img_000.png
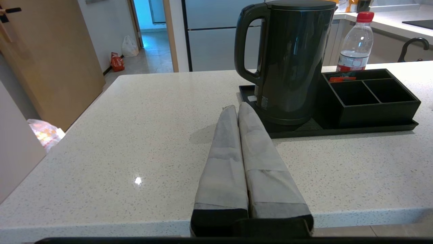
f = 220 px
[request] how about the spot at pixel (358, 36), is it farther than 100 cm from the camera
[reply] No
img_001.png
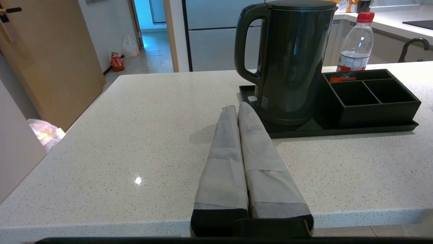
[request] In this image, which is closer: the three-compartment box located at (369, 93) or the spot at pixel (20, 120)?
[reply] The three-compartment box located at (369, 93)
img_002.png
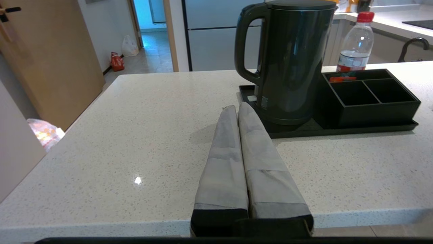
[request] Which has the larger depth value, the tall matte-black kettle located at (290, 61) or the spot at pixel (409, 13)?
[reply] The spot at pixel (409, 13)
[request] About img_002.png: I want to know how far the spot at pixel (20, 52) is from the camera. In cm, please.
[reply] 164 cm
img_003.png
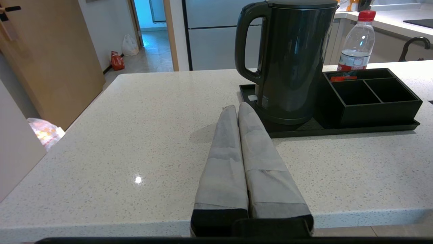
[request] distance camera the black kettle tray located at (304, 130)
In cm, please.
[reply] 47 cm
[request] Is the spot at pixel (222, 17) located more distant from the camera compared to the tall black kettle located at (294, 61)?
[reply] Yes
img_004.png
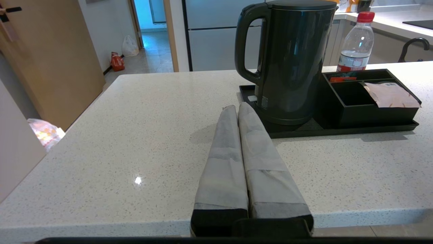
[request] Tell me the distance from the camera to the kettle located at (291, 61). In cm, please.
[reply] 43 cm
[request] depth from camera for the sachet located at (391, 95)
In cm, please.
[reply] 46 cm
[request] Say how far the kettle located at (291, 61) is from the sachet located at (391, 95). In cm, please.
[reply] 23 cm
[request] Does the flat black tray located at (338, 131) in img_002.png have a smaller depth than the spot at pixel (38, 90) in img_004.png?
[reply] Yes
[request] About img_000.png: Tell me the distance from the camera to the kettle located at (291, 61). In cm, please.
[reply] 43 cm
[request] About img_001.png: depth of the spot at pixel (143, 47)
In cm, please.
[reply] 484 cm
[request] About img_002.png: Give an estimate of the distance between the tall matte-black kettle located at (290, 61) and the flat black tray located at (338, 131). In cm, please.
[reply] 18 cm
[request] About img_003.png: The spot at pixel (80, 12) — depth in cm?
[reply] 253 cm
